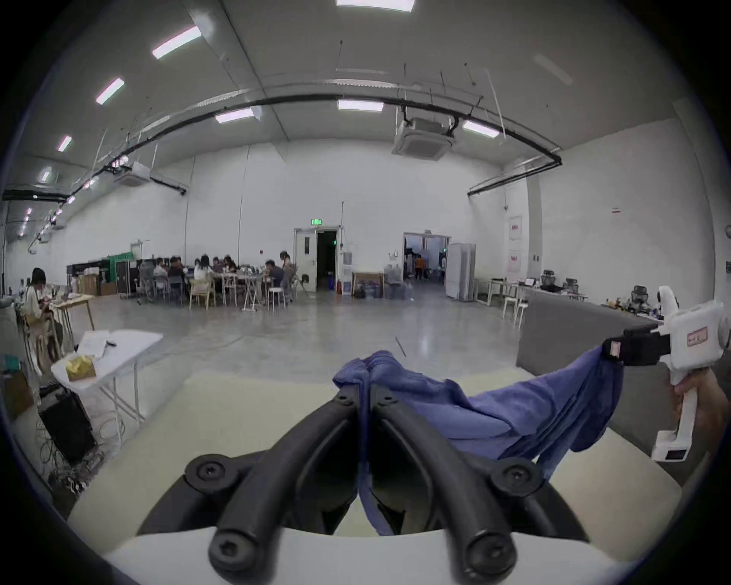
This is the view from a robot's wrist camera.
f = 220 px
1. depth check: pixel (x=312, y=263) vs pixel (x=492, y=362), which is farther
Pixel (x=312, y=263)
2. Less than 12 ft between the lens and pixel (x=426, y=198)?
Nope
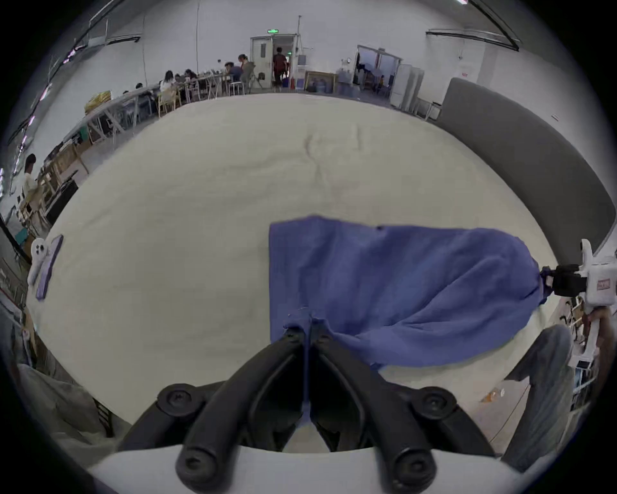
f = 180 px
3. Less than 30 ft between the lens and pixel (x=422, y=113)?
Yep
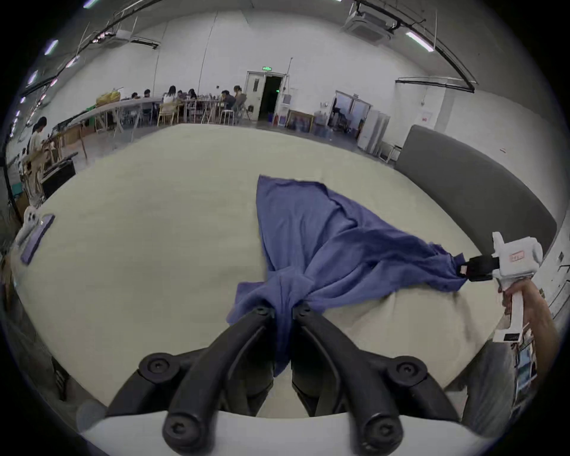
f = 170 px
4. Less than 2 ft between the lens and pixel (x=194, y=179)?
Yep
